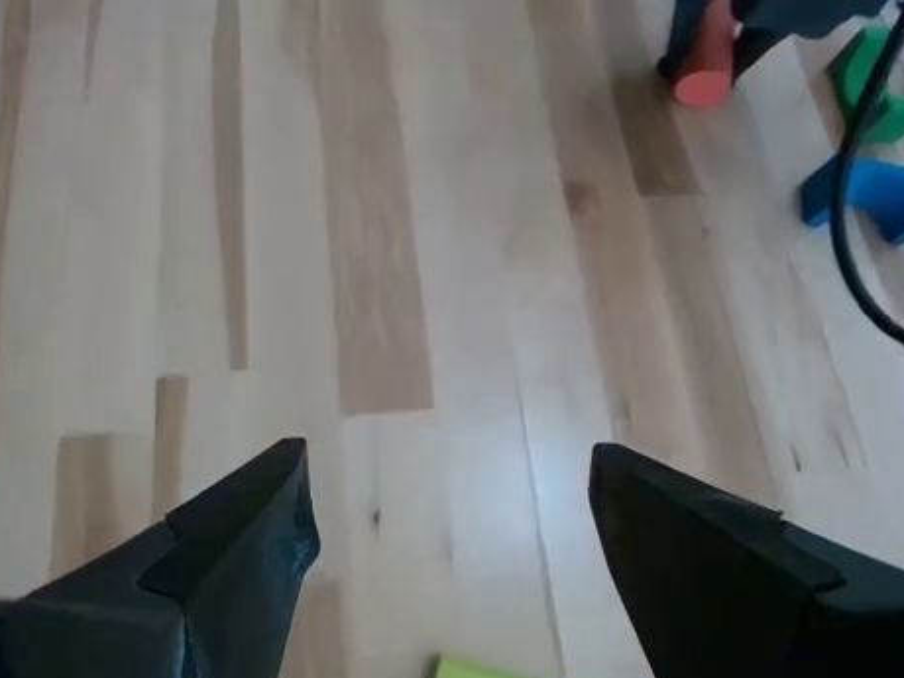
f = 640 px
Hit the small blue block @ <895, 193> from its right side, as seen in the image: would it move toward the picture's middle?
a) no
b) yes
b) yes
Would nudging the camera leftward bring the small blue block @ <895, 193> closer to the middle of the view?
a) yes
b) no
b) no
